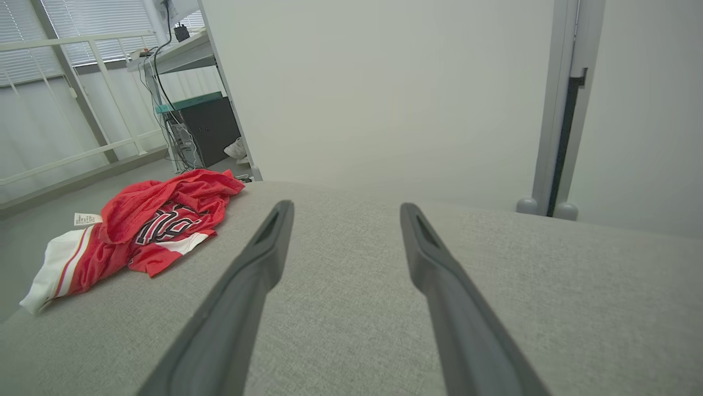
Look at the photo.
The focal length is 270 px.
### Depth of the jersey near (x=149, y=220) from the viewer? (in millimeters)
Around 363 millimeters

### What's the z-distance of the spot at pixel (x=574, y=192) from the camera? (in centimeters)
Around 51.8 centimeters

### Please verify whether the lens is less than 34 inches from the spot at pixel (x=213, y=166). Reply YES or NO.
NO

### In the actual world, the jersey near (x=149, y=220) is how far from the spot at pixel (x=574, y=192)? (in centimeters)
Around 74.0 centimeters

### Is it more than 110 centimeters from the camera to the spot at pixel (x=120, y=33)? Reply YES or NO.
YES

